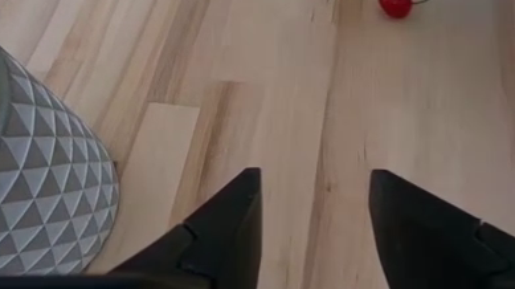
Prompt: How far must the jaws travel forward to reach the level of the red cherry at x=396, y=1? Give it in m. Just the number.
Response: 0.250

Prompt: Work out how far left or right the red cherry at x=396, y=1 is from the claw. Give it in m.
Response: right: 0.083

Prompt: The gripper needs to line up with the white patterned plant pot at x=23, y=220; what side-to-side move does that take? Give it in m.
Response: left: 0.133

Prompt: If the hand keeps moving straight where it points, how far until the fingertips are level with the white patterned plant pot at x=23, y=220? Give it in m. Just the number.
Response: 0.079

